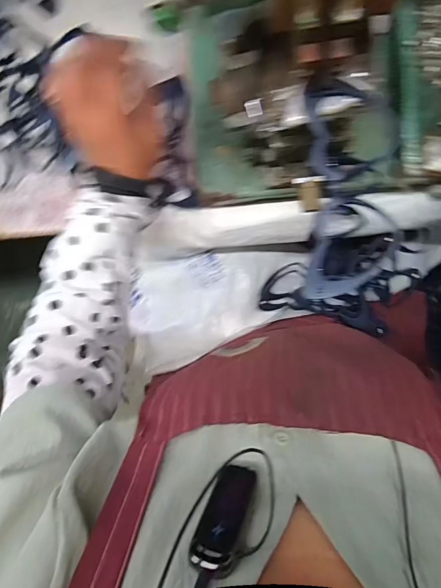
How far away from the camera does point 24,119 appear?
1.616 feet

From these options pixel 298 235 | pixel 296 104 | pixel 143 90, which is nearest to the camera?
pixel 296 104

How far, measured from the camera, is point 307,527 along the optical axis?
0.726ft

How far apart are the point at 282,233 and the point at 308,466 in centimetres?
28.9

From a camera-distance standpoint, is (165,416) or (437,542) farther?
(165,416)

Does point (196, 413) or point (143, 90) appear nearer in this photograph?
point (196, 413)

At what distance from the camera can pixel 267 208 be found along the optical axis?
460 mm

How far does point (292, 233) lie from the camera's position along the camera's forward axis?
1.552ft

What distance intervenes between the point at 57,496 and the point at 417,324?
22.73 inches

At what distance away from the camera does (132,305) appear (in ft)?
1.930

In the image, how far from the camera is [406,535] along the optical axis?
21.0cm

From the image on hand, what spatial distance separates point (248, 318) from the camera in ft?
1.788

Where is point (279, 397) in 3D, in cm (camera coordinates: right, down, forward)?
(4.4, 7.7, 28.9)

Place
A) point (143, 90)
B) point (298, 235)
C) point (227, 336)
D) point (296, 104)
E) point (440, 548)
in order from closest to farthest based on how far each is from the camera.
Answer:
point (440, 548) < point (296, 104) < point (143, 90) < point (298, 235) < point (227, 336)

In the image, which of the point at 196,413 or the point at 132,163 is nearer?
the point at 196,413

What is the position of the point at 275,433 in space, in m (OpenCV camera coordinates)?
(0.038, 0.096, 0.269)

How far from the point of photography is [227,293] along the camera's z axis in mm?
548

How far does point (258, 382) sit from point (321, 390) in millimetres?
47

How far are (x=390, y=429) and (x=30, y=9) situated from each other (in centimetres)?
60.9

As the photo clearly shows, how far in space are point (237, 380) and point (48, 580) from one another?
16.8 cm

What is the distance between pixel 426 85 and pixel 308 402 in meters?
0.316

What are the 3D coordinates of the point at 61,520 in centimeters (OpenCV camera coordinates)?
(-8.4, 12.0, 20.6)

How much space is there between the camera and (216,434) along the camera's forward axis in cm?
26.9
